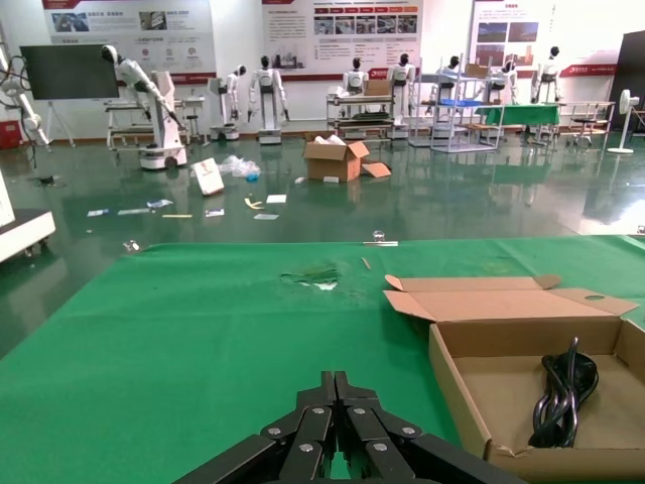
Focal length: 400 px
Query: the spot at x=450, y=369 vs the spot at x=256, y=204, which is further away
Result: the spot at x=256, y=204
Query: Less than 9.7m from the camera: is that where the spot at x=230, y=116 is? (yes/no)
Result: yes
Query: please estimate depth for the spot at x=483, y=161
Result: 4.6m
Query: the spot at x=391, y=400 or the spot at x=240, y=87 nearer to camera
Result: the spot at x=391, y=400
Query: Estimate the true distance between the spot at x=483, y=161 and the spot at x=197, y=313.
Result: 4.7m
Query: At what distance from the camera does the spot at x=197, y=313 appear?
Result: 0.6m
